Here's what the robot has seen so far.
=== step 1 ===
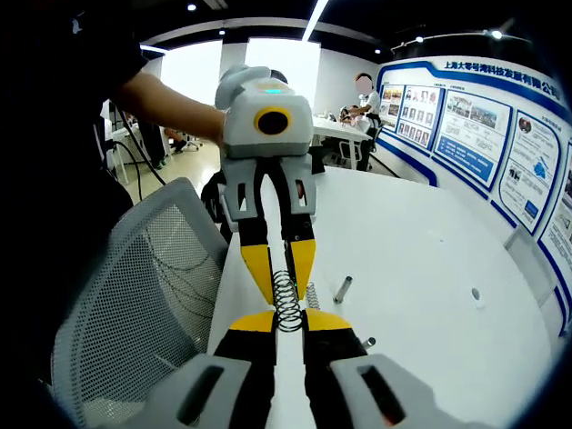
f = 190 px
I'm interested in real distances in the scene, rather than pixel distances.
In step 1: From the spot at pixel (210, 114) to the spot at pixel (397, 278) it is 44 cm.
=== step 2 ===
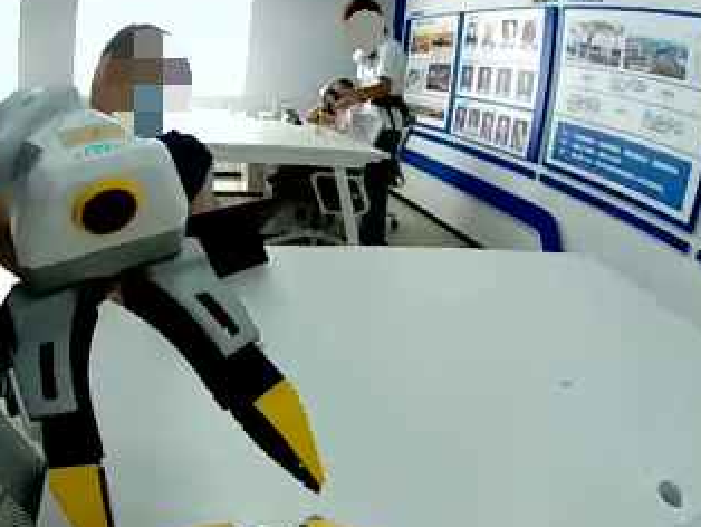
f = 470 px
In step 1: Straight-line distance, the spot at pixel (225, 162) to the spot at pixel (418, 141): 341 cm.
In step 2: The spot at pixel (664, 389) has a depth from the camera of 59 cm.
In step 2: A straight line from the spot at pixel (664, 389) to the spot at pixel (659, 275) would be 182 cm long.
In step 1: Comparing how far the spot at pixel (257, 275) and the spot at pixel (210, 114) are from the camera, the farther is the spot at pixel (210, 114).
